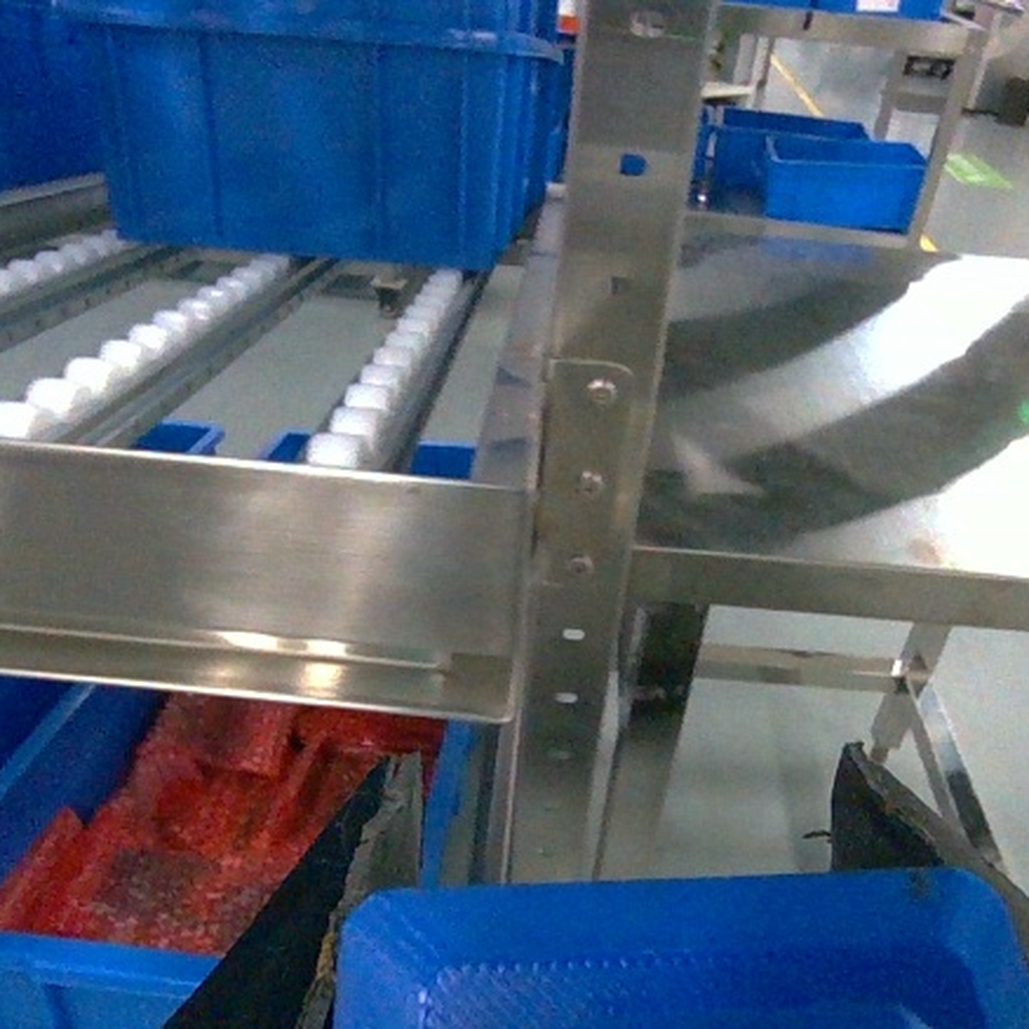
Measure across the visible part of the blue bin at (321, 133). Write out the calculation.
Physical span ≈ 33.1 cm
Edges: (106, 133), (532, 133)
Apparent span = 532 − 106 = 426 px
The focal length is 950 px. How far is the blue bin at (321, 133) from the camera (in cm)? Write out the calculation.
Distance = focal length × physical span ÷ apparent span = 950 × 33.1 ÷ 426 = 73.8 cm
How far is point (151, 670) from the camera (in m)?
0.35
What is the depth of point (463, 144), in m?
0.71
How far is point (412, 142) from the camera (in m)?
0.71
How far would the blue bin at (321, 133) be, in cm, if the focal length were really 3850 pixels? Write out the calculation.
Distance = focal length × physical span ÷ apparent span = 3850 × 33.1 ÷ 426 = 299.1 cm
